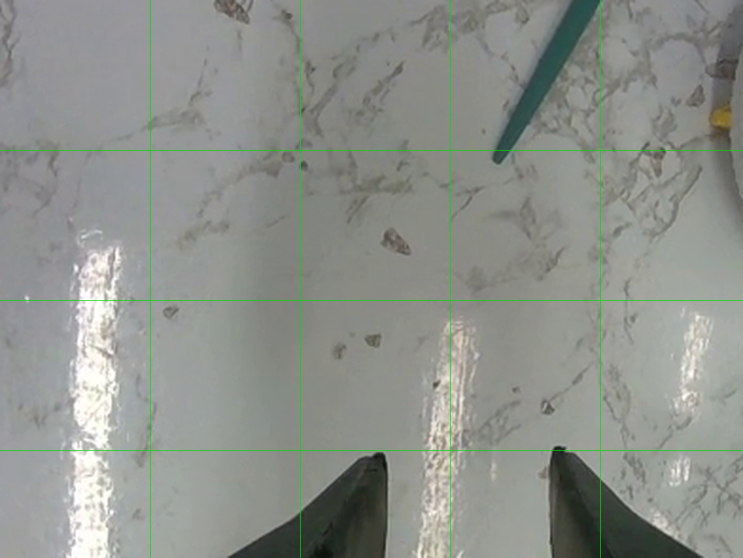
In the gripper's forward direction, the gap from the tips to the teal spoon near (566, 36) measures 171 mm.
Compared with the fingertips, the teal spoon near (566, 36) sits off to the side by 34 mm to the right.
